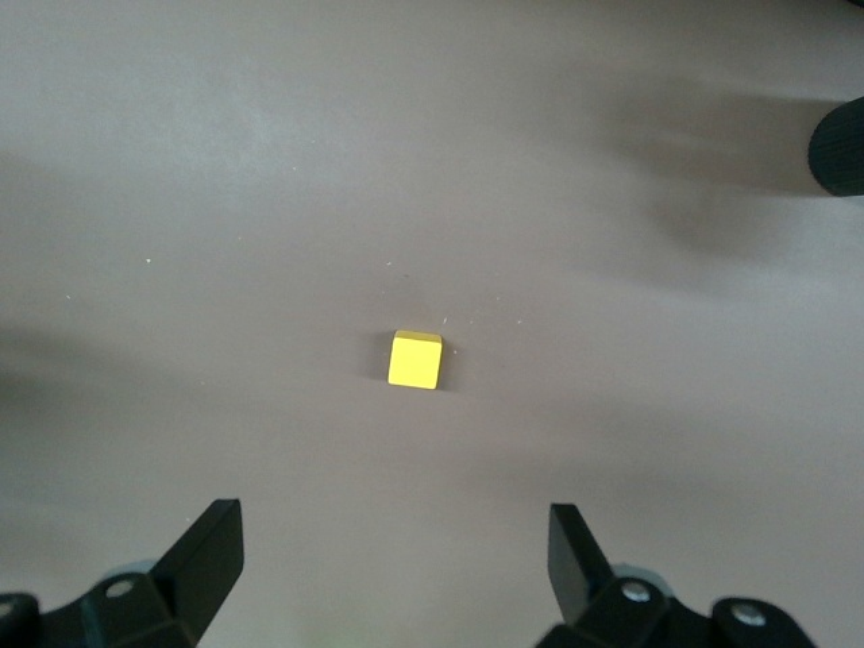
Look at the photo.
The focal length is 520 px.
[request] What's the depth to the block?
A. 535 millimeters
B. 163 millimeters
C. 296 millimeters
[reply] A. 535 millimeters
